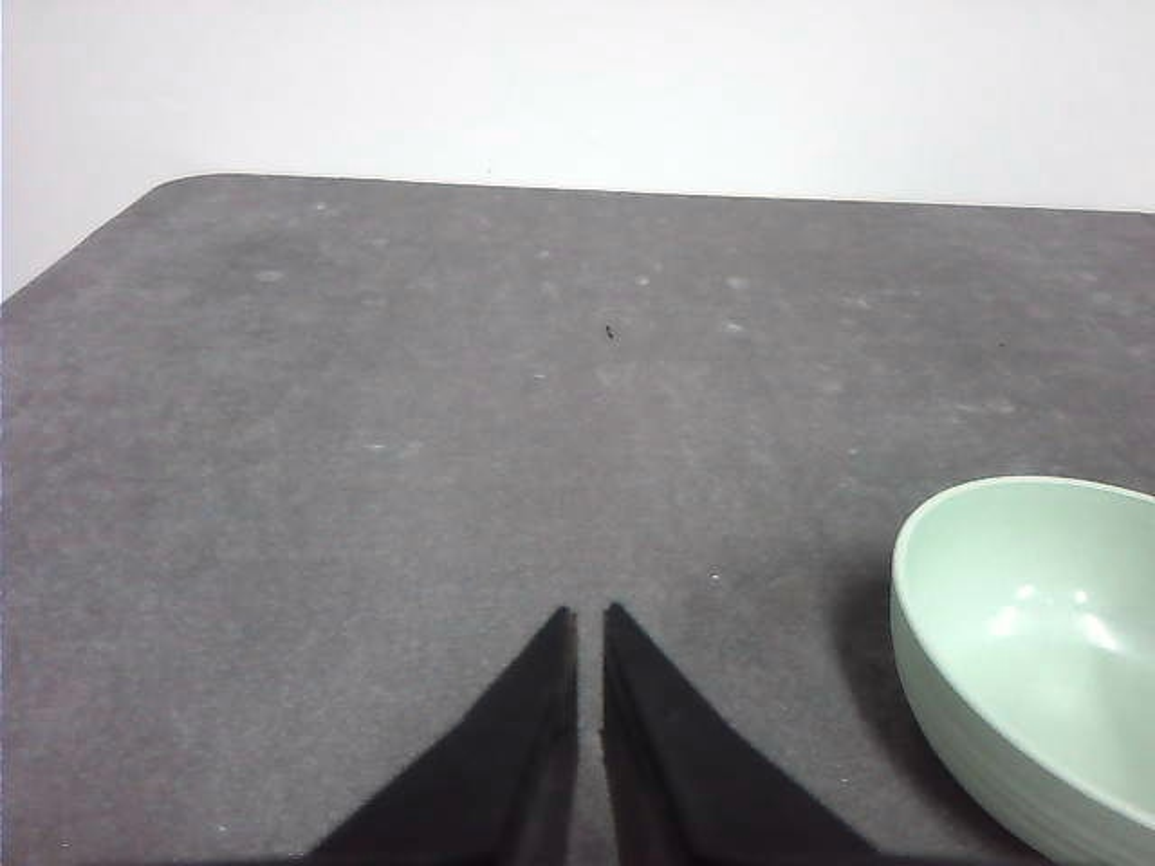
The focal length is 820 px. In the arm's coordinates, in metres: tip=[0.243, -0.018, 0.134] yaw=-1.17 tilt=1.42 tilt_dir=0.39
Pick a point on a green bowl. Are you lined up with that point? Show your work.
Green bowl: at (1033, 659)
Where the gripper would land if lowered straight down: below the picture
Gap right in the picture ≈ 0.150 m
Gap up in the picture ≈ 0.109 m
Picture right, in the arm's axes = (cos(yaw), sin(yaw)) = (cos(-1.17), sin(-1.17)) = (0.390, -0.921)
Picture up, in the arm's axes = (-sin(yaw), cos(yaw)) = (0.921, 0.390)
Move = gap right * picture right + gap up * picture up = 0.150 * (0.390, -0.921) + 0.109 * (0.921, 0.390) = (0.159, -0.096) m
Goal = tip + move = (0.243, -0.018) + (0.159, -0.096) = (0.402, -0.114) m
Length of the move = sqrt(0.159^2 + (-0.096)^2) = 0.186 m
Lined up (within 0.02 m)? 0.186 >= 0.02, so no
